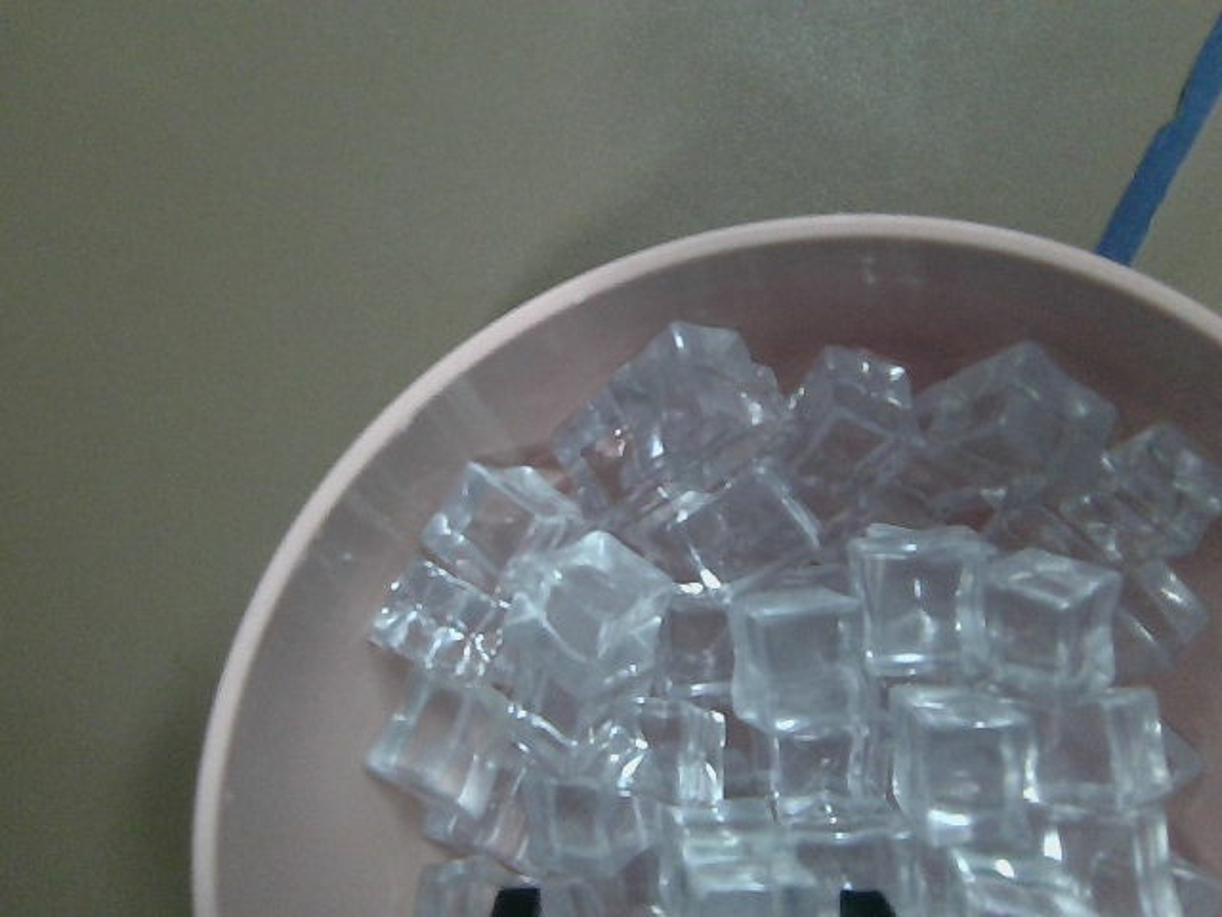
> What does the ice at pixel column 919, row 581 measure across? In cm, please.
~2.2 cm
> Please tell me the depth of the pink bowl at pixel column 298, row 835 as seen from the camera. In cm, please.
~15.9 cm
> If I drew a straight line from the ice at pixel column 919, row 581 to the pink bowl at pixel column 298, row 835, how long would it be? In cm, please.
~12.3 cm
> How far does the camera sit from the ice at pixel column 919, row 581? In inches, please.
~6.5 in
